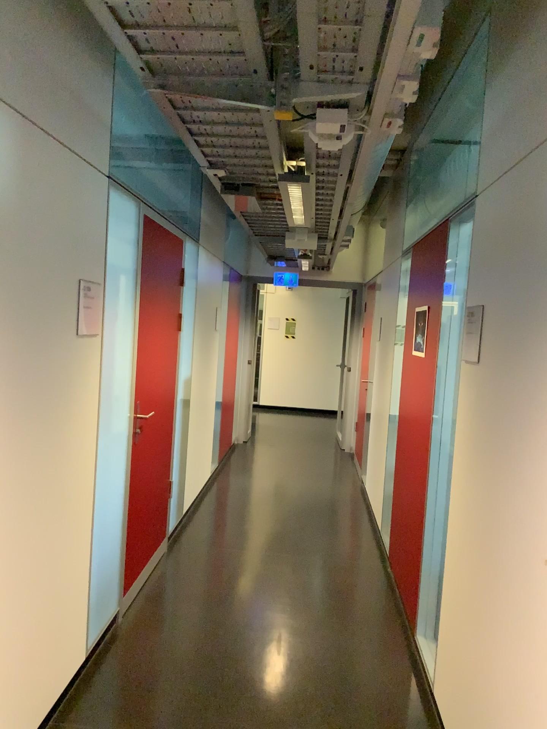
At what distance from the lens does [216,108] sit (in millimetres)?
2113

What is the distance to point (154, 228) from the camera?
3.24 meters

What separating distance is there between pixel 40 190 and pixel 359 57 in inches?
40.7

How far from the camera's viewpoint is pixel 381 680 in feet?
9.02

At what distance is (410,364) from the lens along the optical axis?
3680 millimetres

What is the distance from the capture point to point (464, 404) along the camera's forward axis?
7.58 feet

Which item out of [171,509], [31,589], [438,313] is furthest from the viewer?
[171,509]

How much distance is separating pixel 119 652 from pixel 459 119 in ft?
13.1

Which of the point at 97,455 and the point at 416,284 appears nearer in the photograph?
the point at 97,455

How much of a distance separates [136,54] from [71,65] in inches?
19.2

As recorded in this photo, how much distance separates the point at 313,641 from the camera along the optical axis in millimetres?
3045

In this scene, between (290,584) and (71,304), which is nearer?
(71,304)

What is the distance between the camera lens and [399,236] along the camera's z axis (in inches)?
186

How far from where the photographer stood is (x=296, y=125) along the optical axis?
2189 millimetres

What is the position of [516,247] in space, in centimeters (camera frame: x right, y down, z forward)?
(76, -34, 190)

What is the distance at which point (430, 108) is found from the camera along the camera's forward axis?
416cm

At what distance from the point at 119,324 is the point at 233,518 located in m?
2.49

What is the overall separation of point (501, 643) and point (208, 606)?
6.45 ft

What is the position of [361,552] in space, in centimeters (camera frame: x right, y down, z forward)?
(63, 138, 427)

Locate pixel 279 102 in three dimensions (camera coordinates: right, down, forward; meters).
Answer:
(0.02, -0.83, 1.97)

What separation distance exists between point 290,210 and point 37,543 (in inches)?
96.5

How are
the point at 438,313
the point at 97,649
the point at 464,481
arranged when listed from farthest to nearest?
1. the point at 438,313
2. the point at 97,649
3. the point at 464,481

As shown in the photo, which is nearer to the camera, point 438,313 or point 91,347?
point 91,347
